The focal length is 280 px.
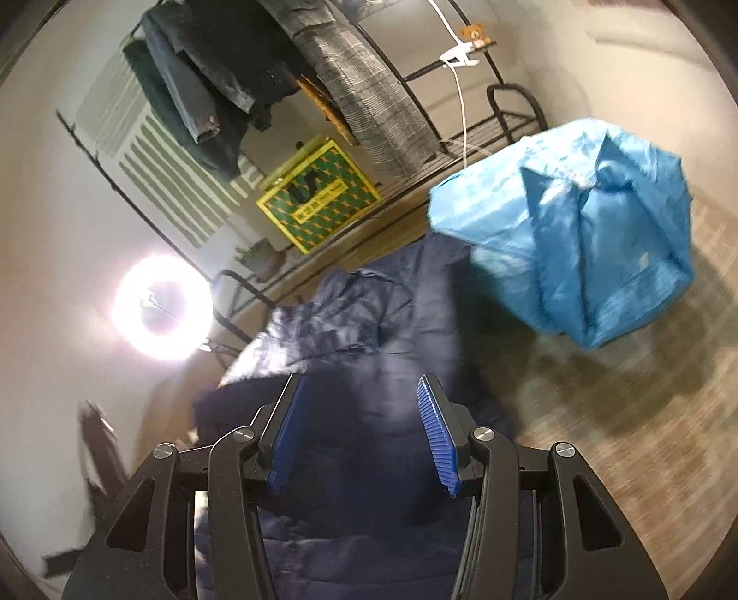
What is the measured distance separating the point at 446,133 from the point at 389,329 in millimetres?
1254

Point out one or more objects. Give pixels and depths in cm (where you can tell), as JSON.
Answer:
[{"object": "box", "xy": [318, 194], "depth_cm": 85.5}, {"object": "light blue cloth", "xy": [576, 221], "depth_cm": 19.0}, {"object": "rack", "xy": [461, 139]}, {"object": "ring lamp", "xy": [164, 306]}, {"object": "jacket", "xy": [350, 323], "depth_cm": 41.3}]

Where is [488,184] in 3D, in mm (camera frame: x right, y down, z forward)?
(141, -137, 272)

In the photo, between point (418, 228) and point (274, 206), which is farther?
point (418, 228)

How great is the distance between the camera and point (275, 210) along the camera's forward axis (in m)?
0.88

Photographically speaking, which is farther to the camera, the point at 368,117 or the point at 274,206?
the point at 274,206

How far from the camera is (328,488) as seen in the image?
0.853 feet

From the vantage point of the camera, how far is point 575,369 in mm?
210

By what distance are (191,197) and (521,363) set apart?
3.600 ft

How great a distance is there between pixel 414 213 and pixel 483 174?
3.037 feet

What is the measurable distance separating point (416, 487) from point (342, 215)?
846mm

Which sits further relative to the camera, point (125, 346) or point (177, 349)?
point (125, 346)

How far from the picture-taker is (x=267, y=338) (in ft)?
1.91

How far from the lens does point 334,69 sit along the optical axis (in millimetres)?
502

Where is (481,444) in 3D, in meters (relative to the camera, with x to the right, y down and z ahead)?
(0.036, 0.041, 0.073)

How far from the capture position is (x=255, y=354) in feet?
1.89

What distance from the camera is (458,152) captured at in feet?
2.78

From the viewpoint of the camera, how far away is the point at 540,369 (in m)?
0.24
